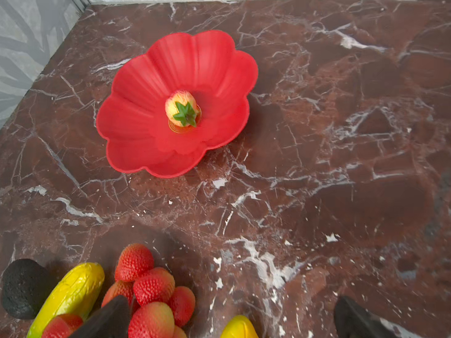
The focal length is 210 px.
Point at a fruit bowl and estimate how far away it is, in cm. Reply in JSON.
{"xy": [196, 66], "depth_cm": 35.9}
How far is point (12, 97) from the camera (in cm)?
54.0
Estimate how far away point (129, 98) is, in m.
0.358
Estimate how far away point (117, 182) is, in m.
0.344
